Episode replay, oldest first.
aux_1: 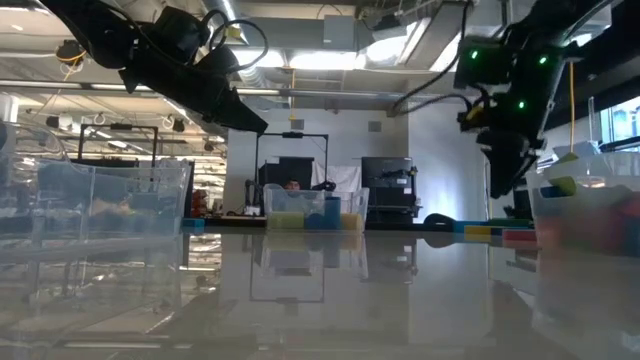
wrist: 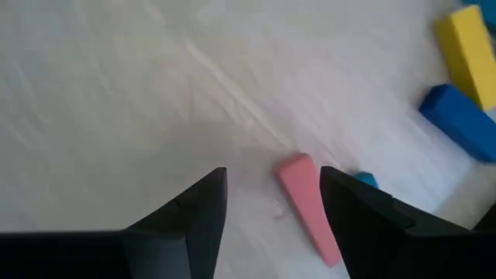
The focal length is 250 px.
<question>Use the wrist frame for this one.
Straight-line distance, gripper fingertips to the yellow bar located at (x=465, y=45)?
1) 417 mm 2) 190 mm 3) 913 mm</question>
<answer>2) 190 mm</answer>
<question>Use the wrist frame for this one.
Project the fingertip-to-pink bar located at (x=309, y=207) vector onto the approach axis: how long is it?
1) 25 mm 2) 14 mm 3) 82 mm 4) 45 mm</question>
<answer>4) 45 mm</answer>
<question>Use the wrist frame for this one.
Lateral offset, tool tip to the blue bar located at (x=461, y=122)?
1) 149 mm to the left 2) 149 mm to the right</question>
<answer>2) 149 mm to the right</answer>
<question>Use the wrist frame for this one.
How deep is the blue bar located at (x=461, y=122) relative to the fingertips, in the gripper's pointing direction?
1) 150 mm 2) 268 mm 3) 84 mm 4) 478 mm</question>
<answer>3) 84 mm</answer>
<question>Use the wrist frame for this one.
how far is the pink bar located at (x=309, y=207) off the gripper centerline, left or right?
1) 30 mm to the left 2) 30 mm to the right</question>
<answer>2) 30 mm to the right</answer>
